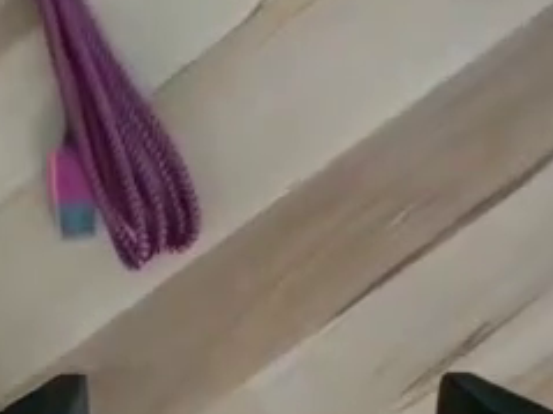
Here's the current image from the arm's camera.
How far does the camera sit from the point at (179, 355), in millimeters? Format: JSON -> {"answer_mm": 251}
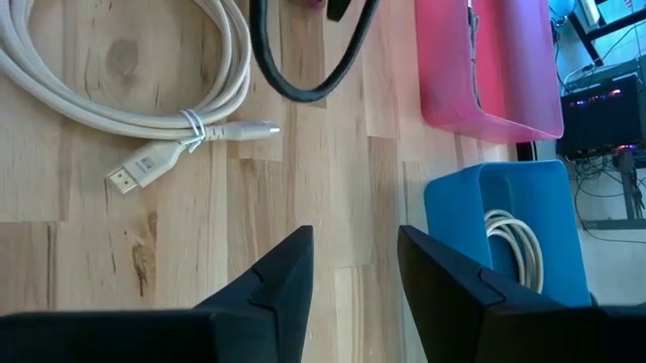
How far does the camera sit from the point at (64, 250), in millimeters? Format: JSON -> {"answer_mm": 177}
